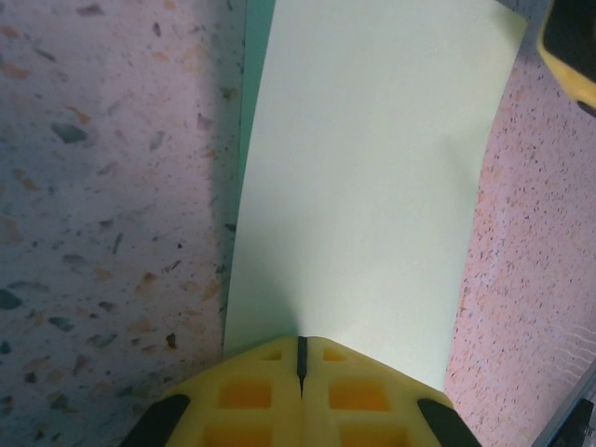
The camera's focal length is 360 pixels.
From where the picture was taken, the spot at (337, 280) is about 0.098 m away.
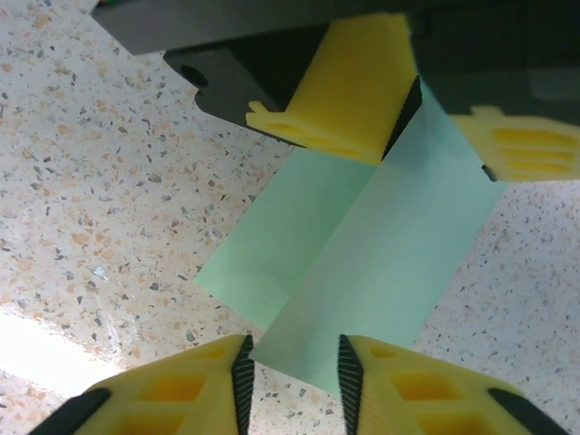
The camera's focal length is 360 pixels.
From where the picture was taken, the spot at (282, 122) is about 0.075 m away.
